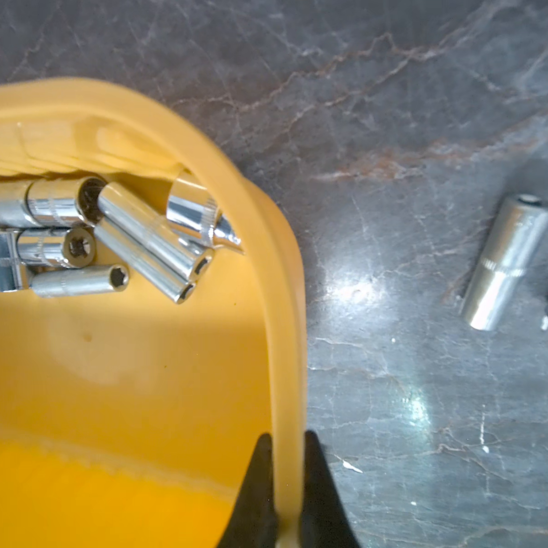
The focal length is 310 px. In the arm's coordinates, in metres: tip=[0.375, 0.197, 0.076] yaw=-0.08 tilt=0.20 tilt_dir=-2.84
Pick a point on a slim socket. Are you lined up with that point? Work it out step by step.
Slim socket: pixel (126, 210)
Spot straight below the gripper: (314, 310)
Error right in the image: about -0.075 m
Error up in the image: about 0.049 m
Image right, in the arm's axes = (cos(yaw), sin(yaw)) = (cos(-0.08), sin(-0.08)) = (0.997, -0.080)
Image up, in the arm's axes = (-sin(yaw), cos(yaw)) = (0.080, 0.997)
Move = error right * image right + error up * image up = -0.075 * (0.997, -0.080) + 0.049 * (0.080, 0.997) = (-0.071, 0.055) m
New position = tip + move = (0.375, 0.197) + (-0.071, 0.055) = (0.304, 0.252) m
Length of the move = sqrt((-0.071)^2 + 0.055^2) = 0.090 m
Lined up (within 0.02 m)? 0.090 >= 0.02, so no
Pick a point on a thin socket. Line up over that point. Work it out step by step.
Thin socket: pixel (525, 215)
Spot straight below the gripper: (314, 310)
Error right in the image: about 0.068 m
Error up in the image: about 0.057 m
Image right, in the arm's axes = (cos(yaw), sin(yaw)) = (cos(-0.08), sin(-0.08)) = (0.997, -0.080)
Image up, in the arm's axes = (-sin(yaw), cos(yaw)) = (0.080, 0.997)
Move = error right * image right + error up * image up = 0.068 * (0.997, -0.080) + 0.057 * (0.080, 0.997) = (0.072, 0.051) m
New position = tip + move = (0.375, 0.197) + (0.072, 0.051) = (0.447, 0.248) m
Length of the move = sqrt(0.072^2 + 0.051^2) = 0.088 m
Lined up already (within 0.02 m)? 0.088 >= 0.02, so no
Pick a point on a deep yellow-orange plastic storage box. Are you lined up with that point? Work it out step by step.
Deep yellow-orange plastic storage box: pixel (68, 421)
Spot straight below the gripper: (314, 310)
Error right in the image: about -0.132 m
Error up in the image: about -0.066 m
Image right, in the arm's axes = (cos(yaw), sin(yaw)) = (cos(-0.08), sin(-0.08)) = (0.997, -0.080)
Image up, in the arm's axes = (-sin(yaw), cos(yaw)) = (0.080, 0.997)
Move = error right * image right + error up * image up = -0.132 * (0.997, -0.080) + (-0.066) * (0.080, 0.997) = (-0.137, -0.055) m
New position = tip + move = (0.375, 0.197) + (-0.137, -0.055) = (0.238, 0.142) m
Length of the move = sqrt((-0.137)^2 + (-0.055)^2) = 0.148 m
Lined up (within 0.02 m)? 0.148 >= 0.02, so no
